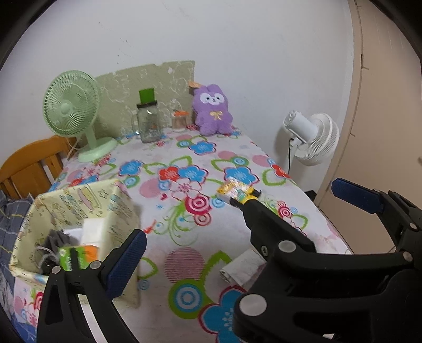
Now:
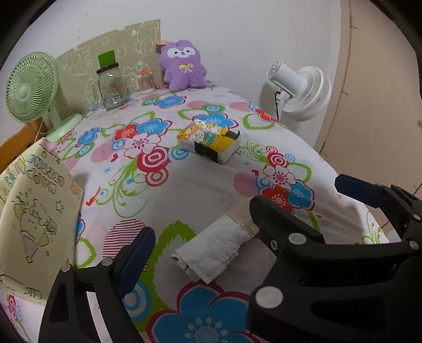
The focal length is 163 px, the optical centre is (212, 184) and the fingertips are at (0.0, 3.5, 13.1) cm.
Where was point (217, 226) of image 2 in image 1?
[246, 255]
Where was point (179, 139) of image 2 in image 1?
[219, 192]
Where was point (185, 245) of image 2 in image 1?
[228, 265]
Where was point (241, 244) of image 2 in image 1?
[259, 266]
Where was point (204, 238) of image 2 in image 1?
[238, 262]
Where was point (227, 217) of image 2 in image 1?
[252, 250]
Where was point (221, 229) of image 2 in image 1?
[248, 257]
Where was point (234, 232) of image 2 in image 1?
[256, 259]
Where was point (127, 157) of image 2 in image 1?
[175, 199]
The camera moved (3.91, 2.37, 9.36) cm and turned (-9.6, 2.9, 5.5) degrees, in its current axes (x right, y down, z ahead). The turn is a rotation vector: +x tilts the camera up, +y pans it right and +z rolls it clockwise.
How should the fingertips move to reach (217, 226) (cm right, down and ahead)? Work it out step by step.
Match in image 1: (246, 255)
Lens distortion: too large to triangulate
Depth by eye: about 12.9 cm
Right of the camera = (x - centre x) * depth / focal length = (217 - 212) * 12.9 / 163 = 0.4 cm
Down from the camera = (y - centre y) * depth / focal length = (226 - 184) * 12.9 / 163 = 3.3 cm
From the fingertips = (right, down, depth) - fingertips = (0.4, 3.3, 12.9) - (0.0, 3.5, 13.1) = (0.4, -0.2, -0.2) cm
Between the fingers? yes
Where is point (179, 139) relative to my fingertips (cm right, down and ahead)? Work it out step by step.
Match in image 1: (219, 192)
Lens distortion: small
Without the rotation = (219, 192) rotated by (9.6, -2.9, -5.5) degrees = (210, 164)
Disparity in x = 210 - 179 = 31 px
Pixels from centre = 210 - 212 = -2 px
Depth = (focal length * move right - pixels from centre * move ahead) / disparity = (163 * 3.91 - (-2) * 9.36) / 31 = (637.33 - (-18.72)) / 31 = 656.05 / 31 = 21.2 cm
Right of the camera: about -4.5 cm
Down from the camera: about -6.2 cm
From the fingertips = (right, down, depth) - fingertips = (-4.5, -6.2, 21.2) - (0.0, 3.5, 13.1) = (-4.5, -9.7, 8.1) cm
Between the fingers? no
